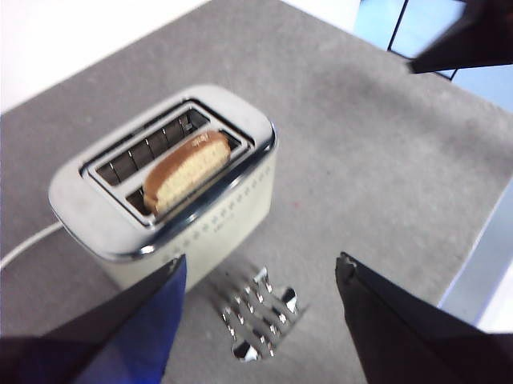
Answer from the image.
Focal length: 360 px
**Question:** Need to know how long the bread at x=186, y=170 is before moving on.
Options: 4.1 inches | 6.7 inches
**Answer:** 4.1 inches

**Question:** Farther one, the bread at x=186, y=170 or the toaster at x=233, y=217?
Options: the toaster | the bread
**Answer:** the toaster

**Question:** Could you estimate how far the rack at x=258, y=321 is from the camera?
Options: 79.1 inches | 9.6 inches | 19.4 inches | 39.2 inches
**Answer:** 19.4 inches

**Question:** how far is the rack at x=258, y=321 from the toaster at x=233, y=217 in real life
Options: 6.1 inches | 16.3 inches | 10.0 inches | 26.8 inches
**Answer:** 6.1 inches

